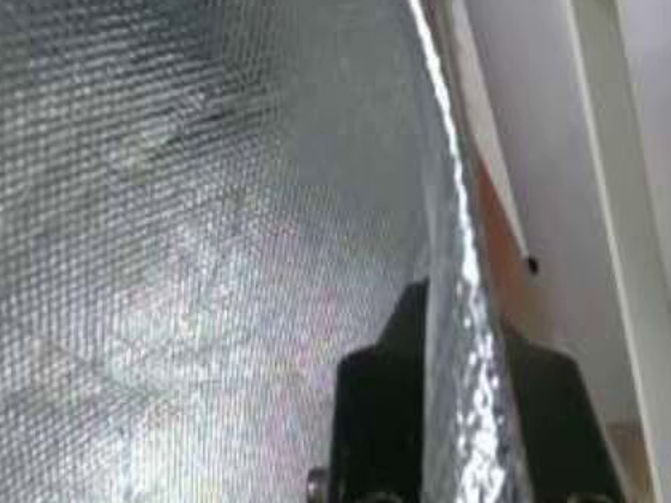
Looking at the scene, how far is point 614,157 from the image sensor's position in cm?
83.2

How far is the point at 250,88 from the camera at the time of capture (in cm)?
17.5

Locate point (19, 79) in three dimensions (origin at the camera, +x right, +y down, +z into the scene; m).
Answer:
(-0.066, -0.027, 0.170)

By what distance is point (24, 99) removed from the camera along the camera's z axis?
6.73 inches

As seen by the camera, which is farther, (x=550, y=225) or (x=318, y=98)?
(x=550, y=225)

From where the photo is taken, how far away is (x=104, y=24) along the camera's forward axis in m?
0.17

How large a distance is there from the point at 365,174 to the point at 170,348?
5.7 centimetres

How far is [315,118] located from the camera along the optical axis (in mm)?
173

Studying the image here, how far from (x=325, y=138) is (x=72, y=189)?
0.188 ft

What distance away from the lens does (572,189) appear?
4.258 feet

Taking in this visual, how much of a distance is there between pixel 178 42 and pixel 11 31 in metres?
0.03

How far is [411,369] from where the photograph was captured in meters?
0.12

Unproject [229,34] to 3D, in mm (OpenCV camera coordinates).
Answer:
(-22, -35, 171)

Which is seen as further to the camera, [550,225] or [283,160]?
[550,225]

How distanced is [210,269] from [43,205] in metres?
0.04

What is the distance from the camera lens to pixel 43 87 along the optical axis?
171mm

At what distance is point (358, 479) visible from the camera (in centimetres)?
10.5

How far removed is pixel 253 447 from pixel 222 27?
0.238 ft

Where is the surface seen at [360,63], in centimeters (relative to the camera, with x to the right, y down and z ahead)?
(0.6, -2.9, 16.6)

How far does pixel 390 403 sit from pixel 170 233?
0.279 ft
